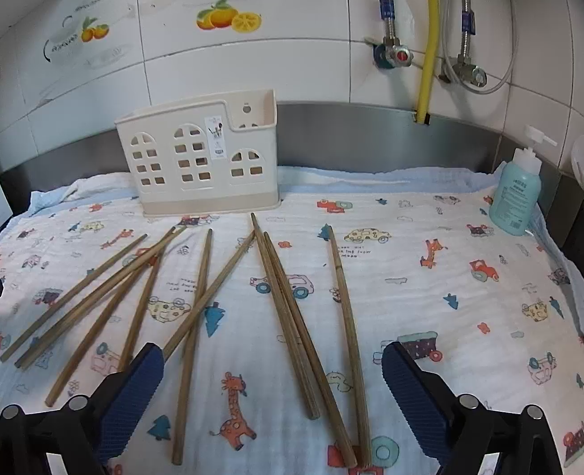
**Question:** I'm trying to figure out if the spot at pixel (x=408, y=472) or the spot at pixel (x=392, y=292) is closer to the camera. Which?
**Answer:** spot at pixel (x=408, y=472)

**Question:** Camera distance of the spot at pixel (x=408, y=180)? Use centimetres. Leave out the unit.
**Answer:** 42.3

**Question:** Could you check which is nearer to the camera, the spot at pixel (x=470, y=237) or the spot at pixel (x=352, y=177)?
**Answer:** spot at pixel (x=470, y=237)

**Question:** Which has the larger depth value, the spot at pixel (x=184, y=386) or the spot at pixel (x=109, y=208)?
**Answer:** spot at pixel (x=109, y=208)

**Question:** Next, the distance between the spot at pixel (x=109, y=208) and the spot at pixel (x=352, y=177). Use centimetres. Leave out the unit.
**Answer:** 39.2

